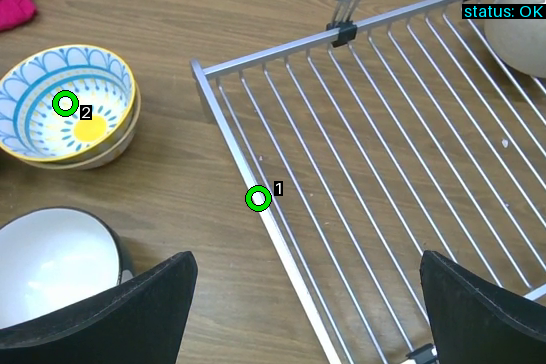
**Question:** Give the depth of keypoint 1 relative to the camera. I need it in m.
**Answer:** 0.282 meters.

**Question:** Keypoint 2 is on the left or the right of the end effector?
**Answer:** Left.

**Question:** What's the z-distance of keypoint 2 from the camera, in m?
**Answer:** 0.379 meters.

